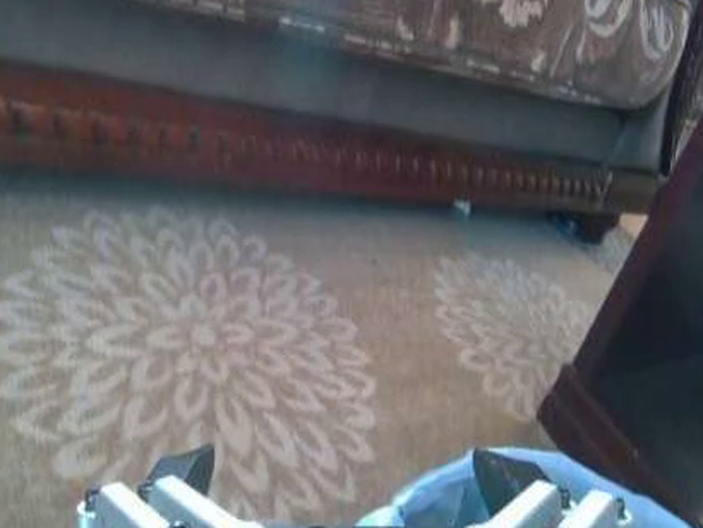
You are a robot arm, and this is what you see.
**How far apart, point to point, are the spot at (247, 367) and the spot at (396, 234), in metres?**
0.460 m.

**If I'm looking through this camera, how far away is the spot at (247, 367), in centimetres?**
65.6 cm.

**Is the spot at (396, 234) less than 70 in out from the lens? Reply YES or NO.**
YES.

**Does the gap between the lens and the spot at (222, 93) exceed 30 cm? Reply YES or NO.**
YES.

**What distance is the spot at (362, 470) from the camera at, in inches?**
24.3 in.

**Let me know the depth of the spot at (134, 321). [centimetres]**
63.4 cm.

